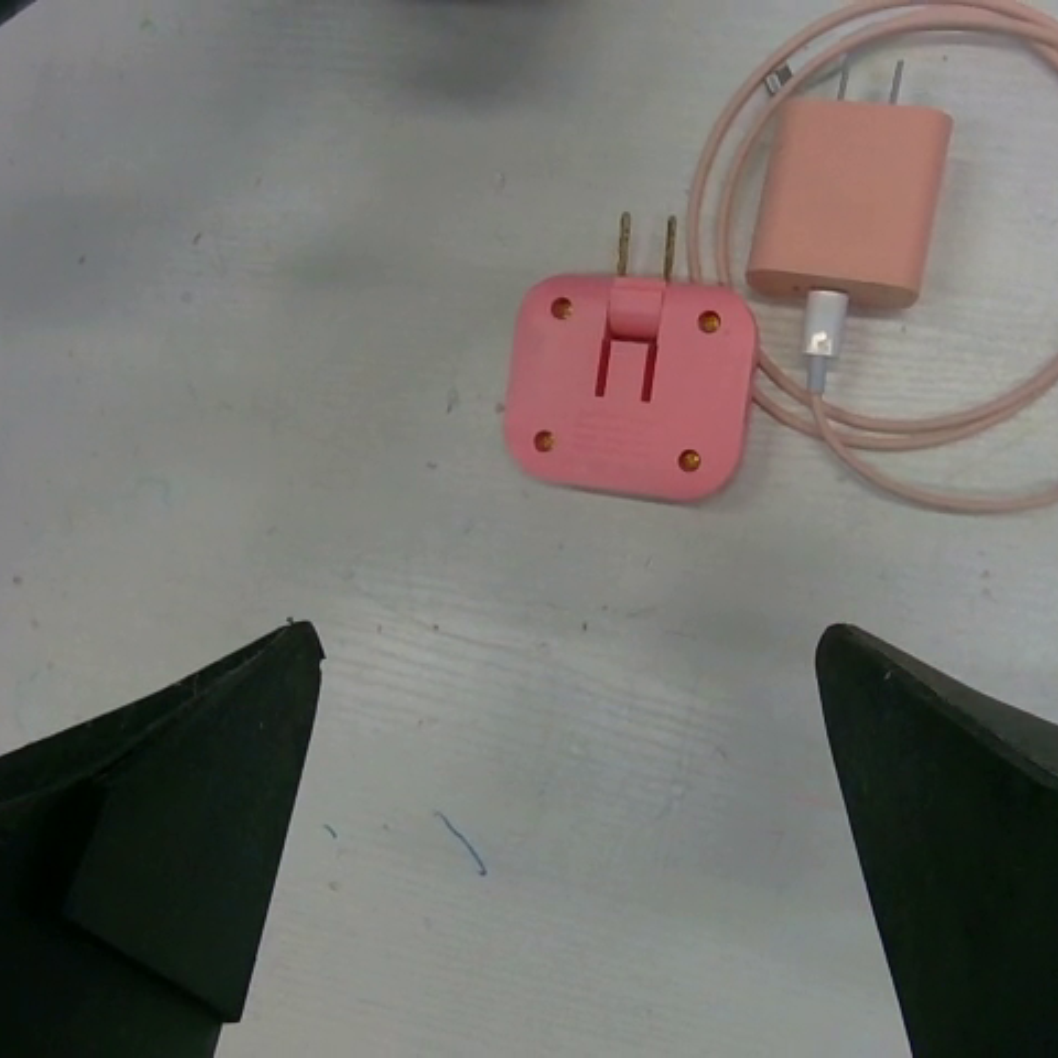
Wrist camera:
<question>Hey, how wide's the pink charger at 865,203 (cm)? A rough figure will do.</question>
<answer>4</answer>
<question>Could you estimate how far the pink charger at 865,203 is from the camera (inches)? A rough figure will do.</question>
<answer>8</answer>
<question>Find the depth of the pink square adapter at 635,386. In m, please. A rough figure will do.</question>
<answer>0.23</answer>
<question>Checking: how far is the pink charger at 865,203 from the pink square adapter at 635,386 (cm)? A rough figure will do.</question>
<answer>7</answer>
